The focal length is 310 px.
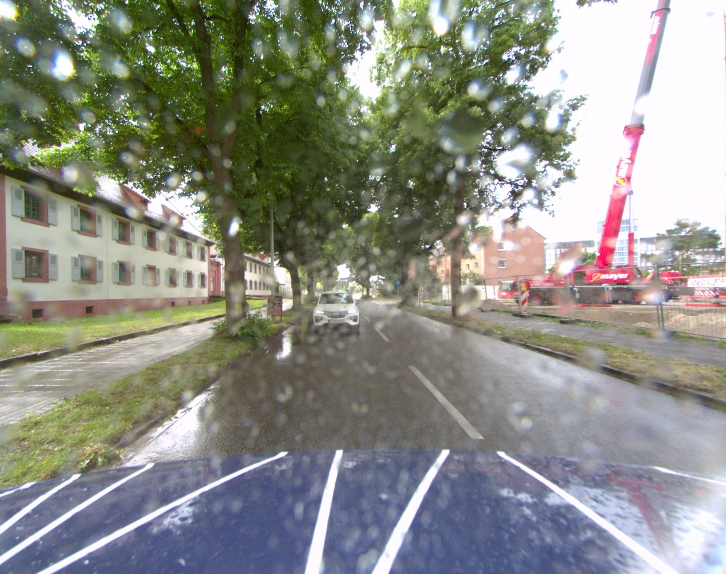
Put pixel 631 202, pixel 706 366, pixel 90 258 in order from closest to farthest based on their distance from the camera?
pixel 706 366
pixel 90 258
pixel 631 202

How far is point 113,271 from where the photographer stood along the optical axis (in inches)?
780

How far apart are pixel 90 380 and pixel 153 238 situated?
24.0 meters

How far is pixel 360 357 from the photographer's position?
7.49 m

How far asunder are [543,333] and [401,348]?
5.74 m

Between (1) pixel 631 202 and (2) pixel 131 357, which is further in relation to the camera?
(1) pixel 631 202

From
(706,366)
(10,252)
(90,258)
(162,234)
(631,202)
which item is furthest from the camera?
(631,202)

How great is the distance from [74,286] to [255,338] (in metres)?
16.1

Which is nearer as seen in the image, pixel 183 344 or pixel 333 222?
pixel 183 344

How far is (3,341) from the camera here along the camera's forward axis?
24.1 feet

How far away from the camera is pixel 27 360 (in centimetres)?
596

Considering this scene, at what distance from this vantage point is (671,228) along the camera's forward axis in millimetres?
73605

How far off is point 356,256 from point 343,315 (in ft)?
166

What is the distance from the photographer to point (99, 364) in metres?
6.33

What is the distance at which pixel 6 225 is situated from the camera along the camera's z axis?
1317cm

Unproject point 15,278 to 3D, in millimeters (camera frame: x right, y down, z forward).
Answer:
(-16310, -410, 13533)

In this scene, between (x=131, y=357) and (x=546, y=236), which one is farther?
(x=546, y=236)

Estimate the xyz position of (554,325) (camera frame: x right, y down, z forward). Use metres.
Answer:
(7.47, 1.54, 13.04)

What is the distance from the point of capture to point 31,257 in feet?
54.5

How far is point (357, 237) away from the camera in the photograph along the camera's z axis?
2133 inches

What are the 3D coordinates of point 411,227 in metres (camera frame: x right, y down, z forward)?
(3.53, -4.44, 24.25)

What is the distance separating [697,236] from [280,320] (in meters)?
95.1

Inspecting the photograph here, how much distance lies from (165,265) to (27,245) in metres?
12.0
